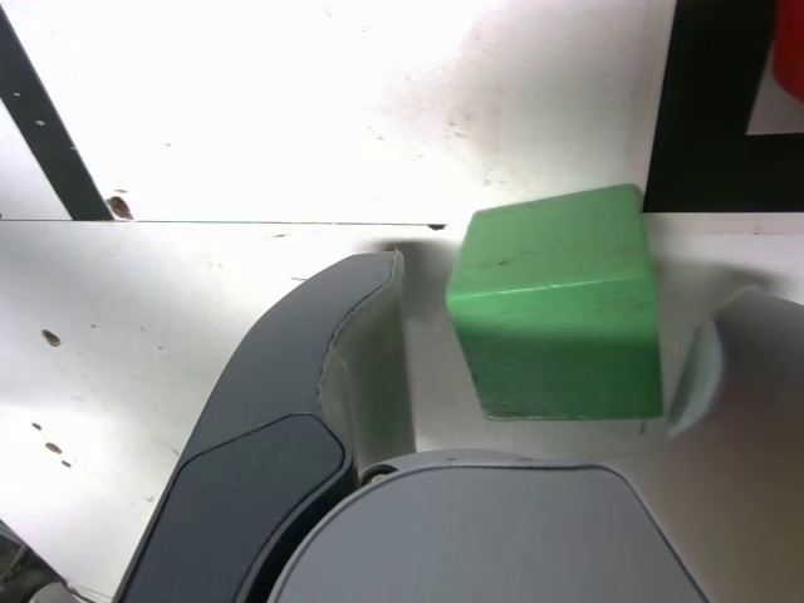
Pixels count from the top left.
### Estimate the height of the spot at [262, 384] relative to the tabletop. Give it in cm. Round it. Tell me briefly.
It's 7 cm up.

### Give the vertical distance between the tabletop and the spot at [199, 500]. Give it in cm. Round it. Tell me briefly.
Its height is 9 cm.

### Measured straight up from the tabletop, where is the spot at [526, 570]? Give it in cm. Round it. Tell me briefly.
It's 10 cm up.

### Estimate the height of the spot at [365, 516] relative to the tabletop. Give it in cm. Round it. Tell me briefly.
It's 9 cm up.

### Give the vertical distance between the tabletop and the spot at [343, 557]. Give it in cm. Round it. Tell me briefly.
It's 10 cm up.

